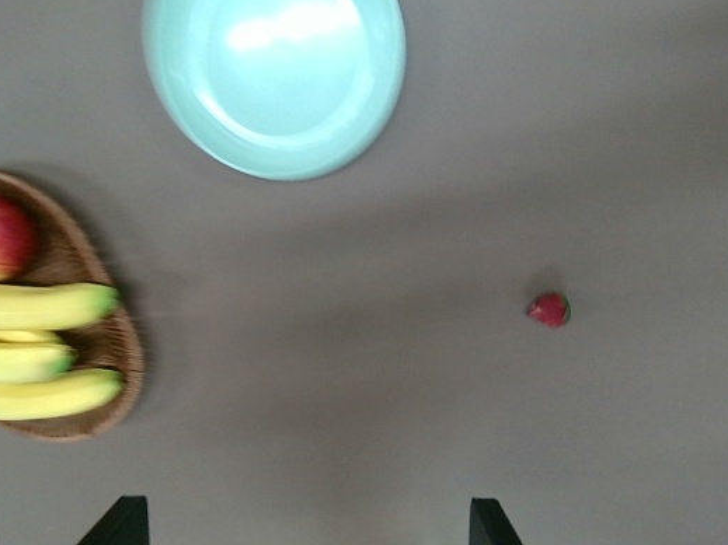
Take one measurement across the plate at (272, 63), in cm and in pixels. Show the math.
Actual span: about 20.1 cm
Edges: (149, 71), (403, 71)
Span in the image = 403 - 149 = 254 px
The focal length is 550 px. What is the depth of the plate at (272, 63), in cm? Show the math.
Depth = focal length * actual span / span in the image = 550 * 20.1 / 254 = 43.5 cm
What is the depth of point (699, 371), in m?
0.53
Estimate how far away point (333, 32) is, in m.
0.43
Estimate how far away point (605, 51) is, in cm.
43.4
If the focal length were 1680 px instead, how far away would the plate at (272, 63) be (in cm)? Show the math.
Depth = focal length * actual span / span in the image = 1680 * 20.1 / 254 = 132.9 cm
